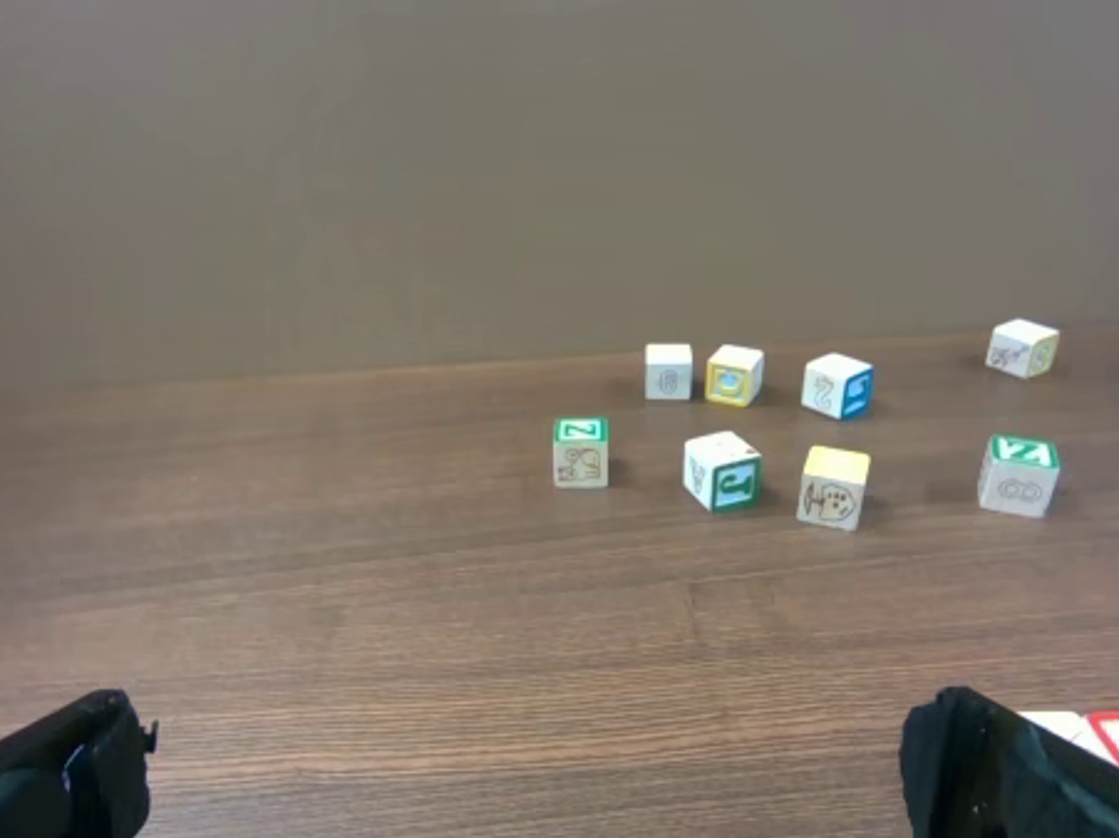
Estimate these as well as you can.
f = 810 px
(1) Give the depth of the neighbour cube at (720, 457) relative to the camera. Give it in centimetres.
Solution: 42.7cm
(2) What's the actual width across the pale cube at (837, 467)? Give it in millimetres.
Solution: 31mm
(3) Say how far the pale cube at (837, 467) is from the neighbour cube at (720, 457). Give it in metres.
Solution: 0.059m
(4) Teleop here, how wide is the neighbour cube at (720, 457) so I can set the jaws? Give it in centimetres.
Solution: 3.9cm
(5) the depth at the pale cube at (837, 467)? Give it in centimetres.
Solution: 41.1cm
